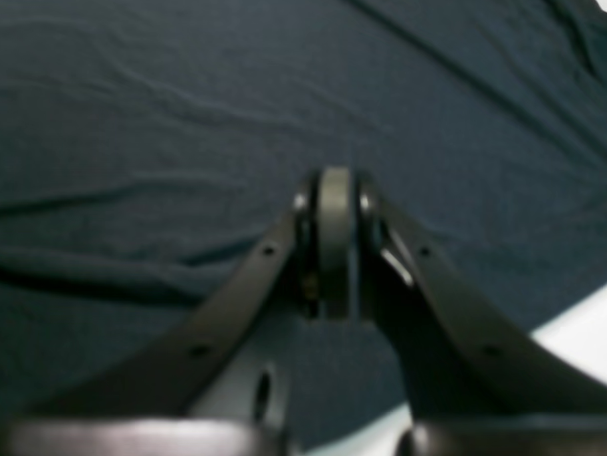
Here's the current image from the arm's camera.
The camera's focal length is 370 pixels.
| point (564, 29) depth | 12.8in |
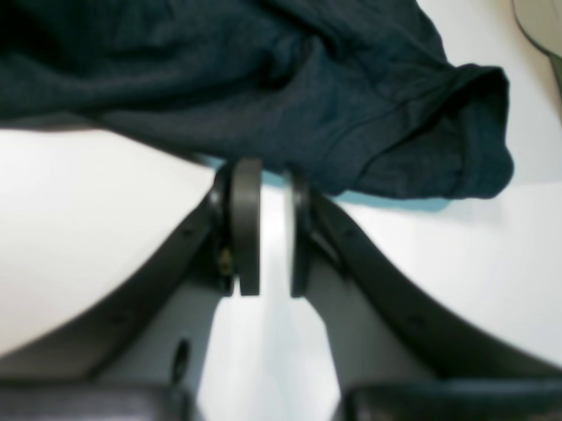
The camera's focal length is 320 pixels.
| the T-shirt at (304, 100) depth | 6.1in |
